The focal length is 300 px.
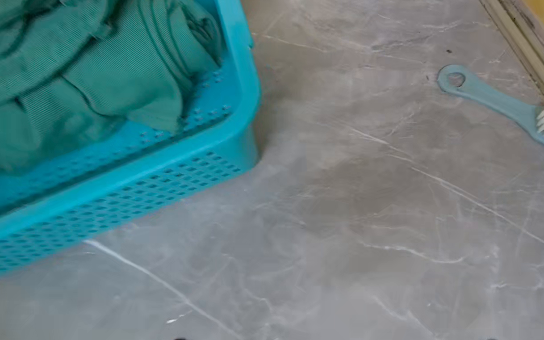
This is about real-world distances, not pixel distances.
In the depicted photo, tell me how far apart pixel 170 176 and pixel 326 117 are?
0.151 m

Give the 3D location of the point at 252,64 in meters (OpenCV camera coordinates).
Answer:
(-0.011, -0.066, 0.211)

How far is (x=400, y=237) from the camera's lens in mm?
236

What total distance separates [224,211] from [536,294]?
26.5cm

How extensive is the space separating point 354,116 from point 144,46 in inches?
7.87

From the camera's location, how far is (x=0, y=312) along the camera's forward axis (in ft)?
1.042

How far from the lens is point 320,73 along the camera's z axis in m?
0.319

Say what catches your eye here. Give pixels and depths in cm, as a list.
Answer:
- brush [541,118]: 22.9 cm

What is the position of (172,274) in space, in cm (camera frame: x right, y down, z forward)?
(-8.5, 8.7, 28.3)

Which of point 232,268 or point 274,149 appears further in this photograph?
point 274,149

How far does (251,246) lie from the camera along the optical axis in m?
0.271

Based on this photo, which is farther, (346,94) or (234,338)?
(346,94)

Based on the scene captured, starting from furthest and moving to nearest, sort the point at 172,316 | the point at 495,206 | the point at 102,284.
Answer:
the point at 102,284
the point at 172,316
the point at 495,206

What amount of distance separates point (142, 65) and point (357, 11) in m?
0.230

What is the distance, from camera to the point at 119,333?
276mm

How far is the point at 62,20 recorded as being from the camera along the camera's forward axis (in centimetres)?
29.3

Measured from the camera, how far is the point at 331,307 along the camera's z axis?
23.3 cm

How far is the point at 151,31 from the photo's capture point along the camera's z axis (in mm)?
294
